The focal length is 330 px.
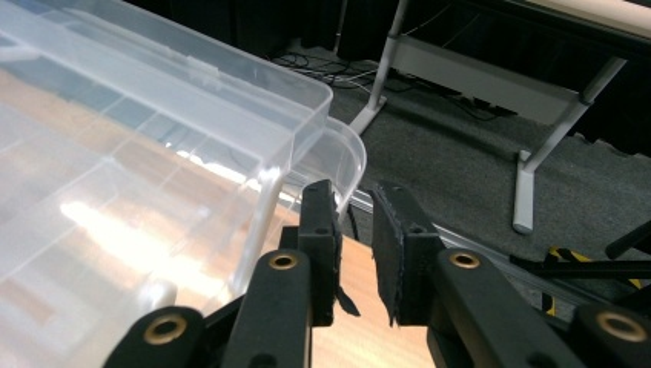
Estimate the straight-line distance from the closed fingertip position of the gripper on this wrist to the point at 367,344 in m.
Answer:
0.21

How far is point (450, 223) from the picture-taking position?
1255mm

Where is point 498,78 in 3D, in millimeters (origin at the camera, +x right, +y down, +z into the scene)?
(687, -418, 1314)

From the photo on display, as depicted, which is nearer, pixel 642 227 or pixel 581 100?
pixel 642 227

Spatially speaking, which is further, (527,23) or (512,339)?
(527,23)

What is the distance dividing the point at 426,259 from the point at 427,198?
51.28 inches

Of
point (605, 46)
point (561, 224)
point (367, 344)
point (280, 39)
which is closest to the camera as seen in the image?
point (367, 344)

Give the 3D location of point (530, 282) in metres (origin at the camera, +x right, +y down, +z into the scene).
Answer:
(0.682, 0.327, 1.099)

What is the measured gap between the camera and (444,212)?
1.28 m

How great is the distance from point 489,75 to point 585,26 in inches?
25.81

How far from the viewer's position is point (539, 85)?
4.157 ft

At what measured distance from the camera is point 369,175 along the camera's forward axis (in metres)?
1.36

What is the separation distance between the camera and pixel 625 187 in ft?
5.02

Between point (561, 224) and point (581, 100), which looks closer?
point (581, 100)

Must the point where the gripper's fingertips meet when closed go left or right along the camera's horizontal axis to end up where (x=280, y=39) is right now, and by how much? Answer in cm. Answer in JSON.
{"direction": "left", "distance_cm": 24.6}

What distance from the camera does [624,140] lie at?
1636 millimetres

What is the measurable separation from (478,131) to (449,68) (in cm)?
44.1

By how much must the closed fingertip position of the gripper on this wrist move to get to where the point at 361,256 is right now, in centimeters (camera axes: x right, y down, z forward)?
(2.8, 6.6, 22.3)

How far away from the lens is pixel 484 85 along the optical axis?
1.35 metres

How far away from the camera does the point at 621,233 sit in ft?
4.40

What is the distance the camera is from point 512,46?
1.51 metres

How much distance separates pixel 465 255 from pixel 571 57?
6.066 feet

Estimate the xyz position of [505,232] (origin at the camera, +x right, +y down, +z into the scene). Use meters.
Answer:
(0.689, 0.183, 1.263)

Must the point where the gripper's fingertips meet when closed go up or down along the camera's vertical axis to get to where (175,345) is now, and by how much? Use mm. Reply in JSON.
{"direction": "down", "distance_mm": 18}

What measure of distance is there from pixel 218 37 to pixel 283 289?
153.5 centimetres

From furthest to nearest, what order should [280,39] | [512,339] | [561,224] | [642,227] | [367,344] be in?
1. [280,39]
2. [561,224]
3. [642,227]
4. [367,344]
5. [512,339]

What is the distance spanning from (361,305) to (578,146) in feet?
6.26
